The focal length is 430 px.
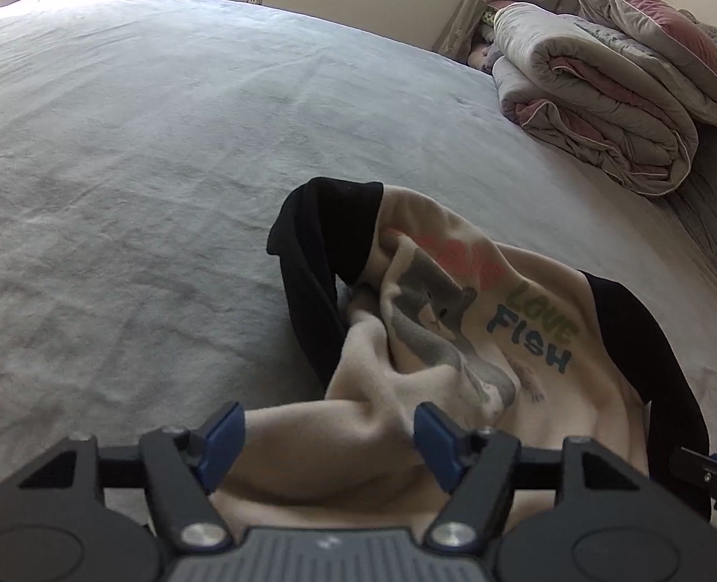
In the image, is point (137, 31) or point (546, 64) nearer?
point (137, 31)

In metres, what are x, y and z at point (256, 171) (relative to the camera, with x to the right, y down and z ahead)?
(-0.092, -0.110, 0.372)

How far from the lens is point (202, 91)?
1.568 ft

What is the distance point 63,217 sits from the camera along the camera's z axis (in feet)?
0.842

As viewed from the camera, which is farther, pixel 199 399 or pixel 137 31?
pixel 137 31

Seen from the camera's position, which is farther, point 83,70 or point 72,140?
point 83,70

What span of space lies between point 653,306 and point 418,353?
429 mm

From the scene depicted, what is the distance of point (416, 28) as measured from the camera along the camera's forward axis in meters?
1.949

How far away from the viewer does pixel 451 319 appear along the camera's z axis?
28.6 cm

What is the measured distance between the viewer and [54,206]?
262 mm

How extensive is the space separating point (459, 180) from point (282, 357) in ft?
1.152

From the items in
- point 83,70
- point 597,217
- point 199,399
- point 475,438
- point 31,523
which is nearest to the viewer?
point 31,523

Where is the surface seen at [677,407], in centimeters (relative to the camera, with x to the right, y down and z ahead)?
(26.0, 9.0, 26.5)

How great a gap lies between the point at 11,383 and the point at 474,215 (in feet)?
1.416

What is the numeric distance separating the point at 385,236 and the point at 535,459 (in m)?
0.196

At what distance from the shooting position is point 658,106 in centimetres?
72.6

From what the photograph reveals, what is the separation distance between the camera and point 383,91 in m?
0.682

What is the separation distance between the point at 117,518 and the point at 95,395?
15.8cm

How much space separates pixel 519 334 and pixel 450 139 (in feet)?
1.254

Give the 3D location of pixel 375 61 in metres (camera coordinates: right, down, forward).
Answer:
(0.045, -0.503, 0.843)

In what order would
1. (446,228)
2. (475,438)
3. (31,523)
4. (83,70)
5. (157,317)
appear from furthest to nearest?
(83,70) > (446,228) > (157,317) > (475,438) > (31,523)

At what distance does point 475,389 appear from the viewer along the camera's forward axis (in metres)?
0.201

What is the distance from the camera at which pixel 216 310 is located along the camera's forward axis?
25.0cm
